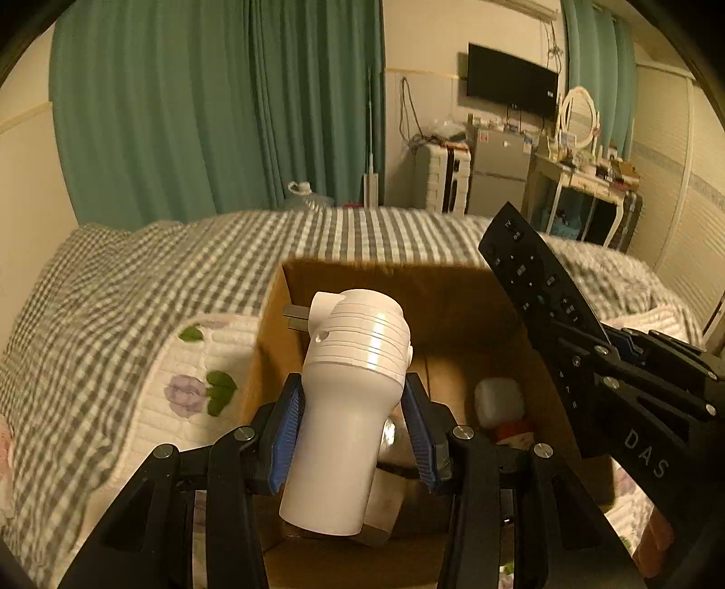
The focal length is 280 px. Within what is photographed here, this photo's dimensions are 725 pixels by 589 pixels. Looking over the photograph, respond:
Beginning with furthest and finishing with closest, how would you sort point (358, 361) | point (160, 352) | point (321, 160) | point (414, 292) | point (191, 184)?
point (321, 160) → point (191, 184) → point (160, 352) → point (414, 292) → point (358, 361)

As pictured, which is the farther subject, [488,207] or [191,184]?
[488,207]

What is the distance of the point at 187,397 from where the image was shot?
0.699ft

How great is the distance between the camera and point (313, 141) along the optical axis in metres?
1.77

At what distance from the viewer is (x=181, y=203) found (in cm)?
103.0

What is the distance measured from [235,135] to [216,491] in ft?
6.17

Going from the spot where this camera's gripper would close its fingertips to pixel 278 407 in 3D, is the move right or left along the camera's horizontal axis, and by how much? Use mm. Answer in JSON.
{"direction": "left", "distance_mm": 25}

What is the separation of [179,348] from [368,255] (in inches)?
9.60

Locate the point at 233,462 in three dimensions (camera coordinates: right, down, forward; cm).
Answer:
(-3.1, 4.1, 6.2)

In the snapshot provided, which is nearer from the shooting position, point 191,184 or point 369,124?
point 191,184

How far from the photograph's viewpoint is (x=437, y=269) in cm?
18.7

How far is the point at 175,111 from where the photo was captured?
81.1 centimetres

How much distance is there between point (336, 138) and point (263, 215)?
5.520ft

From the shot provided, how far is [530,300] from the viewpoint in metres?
0.13

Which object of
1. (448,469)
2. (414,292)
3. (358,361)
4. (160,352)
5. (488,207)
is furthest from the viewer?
(488,207)

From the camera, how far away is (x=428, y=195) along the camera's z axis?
1.54 meters

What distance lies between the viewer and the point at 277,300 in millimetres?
168

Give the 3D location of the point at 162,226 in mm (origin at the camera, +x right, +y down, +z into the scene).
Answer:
(-406, -180, 483)

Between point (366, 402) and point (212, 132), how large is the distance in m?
1.62

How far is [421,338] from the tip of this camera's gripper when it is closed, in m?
0.14

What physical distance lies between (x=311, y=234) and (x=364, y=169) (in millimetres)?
1799

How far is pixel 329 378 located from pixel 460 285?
0.14 m

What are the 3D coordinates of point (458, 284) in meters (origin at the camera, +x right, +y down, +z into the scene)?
(0.081, -0.019, 0.197)

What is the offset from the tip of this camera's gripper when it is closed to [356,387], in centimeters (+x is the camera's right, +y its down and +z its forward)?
(0.2, -0.8, -3.5)

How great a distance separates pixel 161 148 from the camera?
0.82 m

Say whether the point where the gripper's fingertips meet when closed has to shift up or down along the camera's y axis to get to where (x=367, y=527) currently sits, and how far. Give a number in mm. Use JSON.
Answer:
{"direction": "down", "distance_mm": 94}

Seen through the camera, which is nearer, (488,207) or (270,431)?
(270,431)
